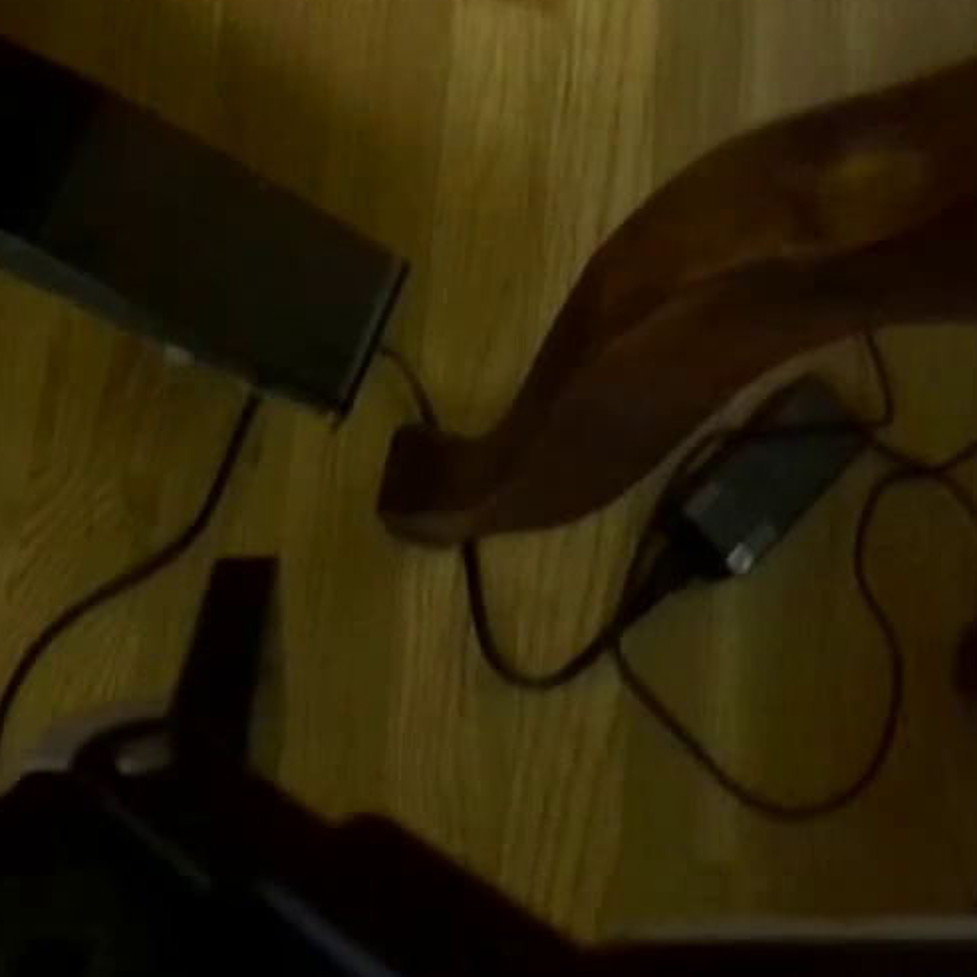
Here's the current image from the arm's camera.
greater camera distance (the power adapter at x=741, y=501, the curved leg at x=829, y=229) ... the power adapter
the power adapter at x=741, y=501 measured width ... 5 centimeters
